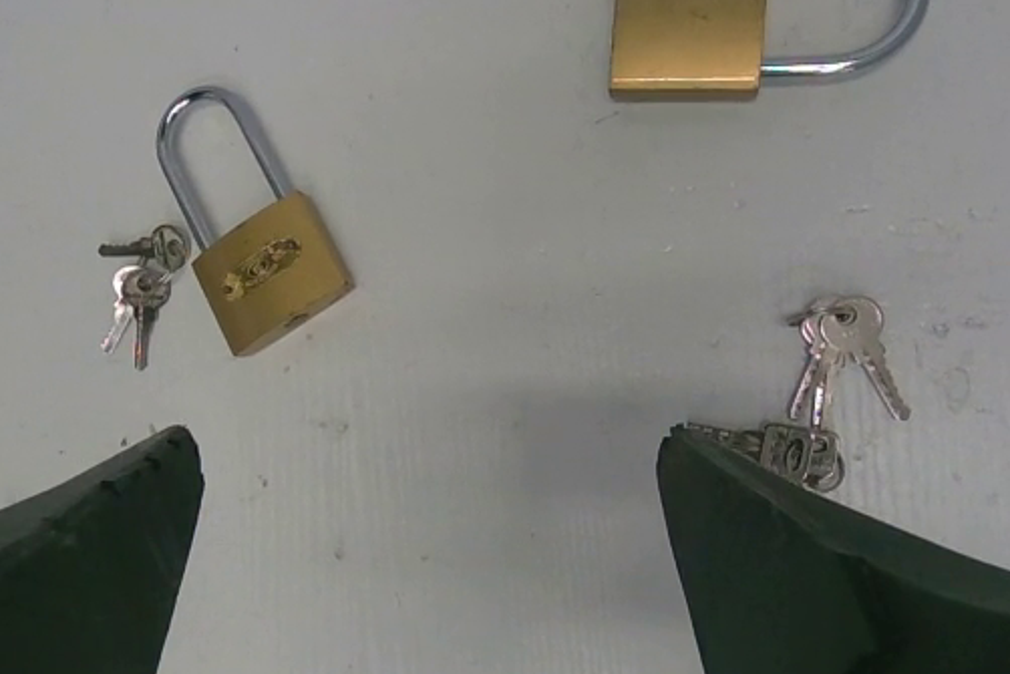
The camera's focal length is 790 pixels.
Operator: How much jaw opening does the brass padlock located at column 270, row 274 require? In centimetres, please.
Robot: 4.8
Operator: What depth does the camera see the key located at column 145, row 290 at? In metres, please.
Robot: 0.341
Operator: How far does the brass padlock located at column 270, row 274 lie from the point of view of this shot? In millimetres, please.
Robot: 309
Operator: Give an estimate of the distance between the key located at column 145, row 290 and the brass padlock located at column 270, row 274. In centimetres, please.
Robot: 6.9
